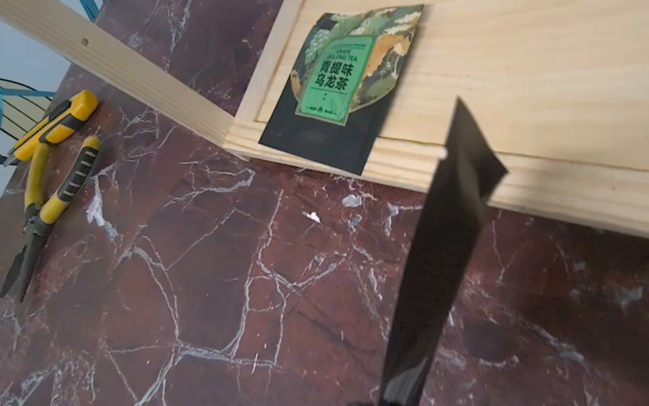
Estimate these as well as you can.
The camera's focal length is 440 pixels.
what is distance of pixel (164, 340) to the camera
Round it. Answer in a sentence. The depth is 30 cm.
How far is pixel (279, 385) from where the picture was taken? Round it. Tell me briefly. Somewhere near 24 cm.
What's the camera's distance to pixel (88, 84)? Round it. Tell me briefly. Roughly 52 cm.
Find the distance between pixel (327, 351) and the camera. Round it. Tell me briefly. 23 cm, roughly.
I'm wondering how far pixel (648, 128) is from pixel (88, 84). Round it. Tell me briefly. 55 cm
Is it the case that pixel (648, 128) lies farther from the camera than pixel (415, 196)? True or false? false
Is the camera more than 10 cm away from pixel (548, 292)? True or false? true
